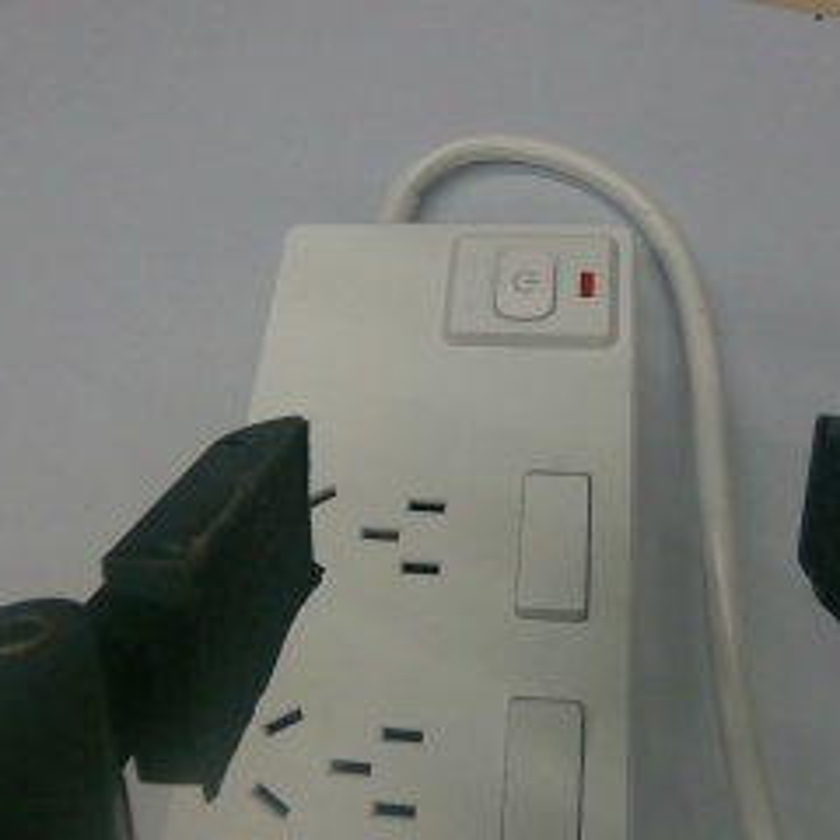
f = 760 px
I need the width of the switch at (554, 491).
13 mm
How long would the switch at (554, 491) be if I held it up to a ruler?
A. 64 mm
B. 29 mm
B
